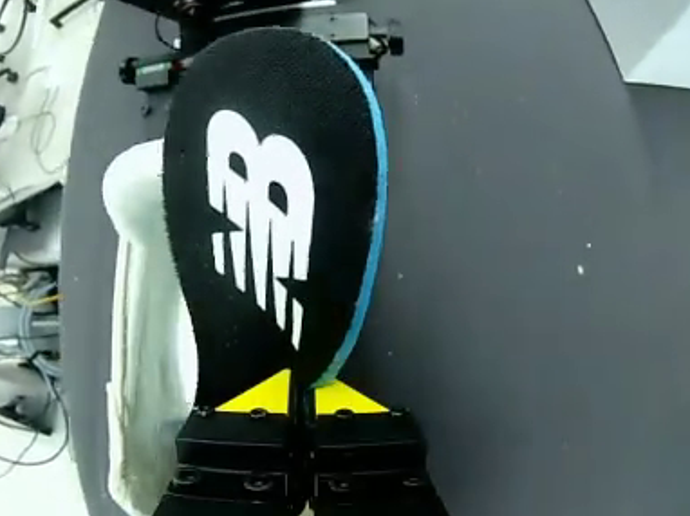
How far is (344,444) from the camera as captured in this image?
78 millimetres

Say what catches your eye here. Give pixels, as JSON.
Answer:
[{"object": "insole", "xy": [264, 197]}]

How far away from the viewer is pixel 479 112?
19.4 cm

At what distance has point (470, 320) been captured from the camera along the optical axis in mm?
187

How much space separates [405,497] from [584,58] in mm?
253

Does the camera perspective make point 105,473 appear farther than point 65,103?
No

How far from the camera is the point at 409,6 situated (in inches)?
8.08

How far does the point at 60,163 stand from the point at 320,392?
1569 millimetres

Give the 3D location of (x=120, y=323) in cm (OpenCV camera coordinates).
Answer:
(-8.4, 2.6, 12.5)

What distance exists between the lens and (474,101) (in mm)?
195

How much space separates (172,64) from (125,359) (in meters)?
0.144

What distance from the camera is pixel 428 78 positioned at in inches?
7.87

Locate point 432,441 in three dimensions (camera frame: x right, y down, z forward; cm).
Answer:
(4.8, 9.8, 18.4)

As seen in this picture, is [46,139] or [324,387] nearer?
[324,387]

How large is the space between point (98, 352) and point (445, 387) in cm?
22.4

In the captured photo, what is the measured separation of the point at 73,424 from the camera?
22.1 cm

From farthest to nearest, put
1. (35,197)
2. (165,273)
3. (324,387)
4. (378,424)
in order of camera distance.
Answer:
(35,197) → (165,273) → (324,387) → (378,424)

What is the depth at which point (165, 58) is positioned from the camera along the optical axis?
162mm
